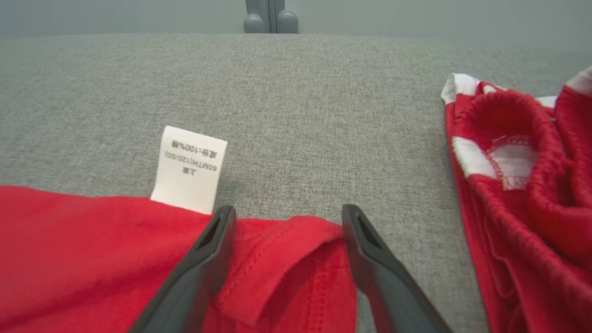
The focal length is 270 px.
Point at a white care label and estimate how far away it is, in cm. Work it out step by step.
Pixel: (192, 152)
Endpoints: (180, 207), (196, 133)
Apparent size = √((196 − 180)² + (207 − 133)²) = 76 px
Real size ≈ 3.0 cm
Depth = focal length × real size / apparent size = 270 × 3.0 / 76 = 10.7 cm
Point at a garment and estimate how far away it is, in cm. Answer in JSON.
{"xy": [52, 262], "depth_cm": 10.0}
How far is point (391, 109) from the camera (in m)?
0.151
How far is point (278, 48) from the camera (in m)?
0.195
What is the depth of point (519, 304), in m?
0.085
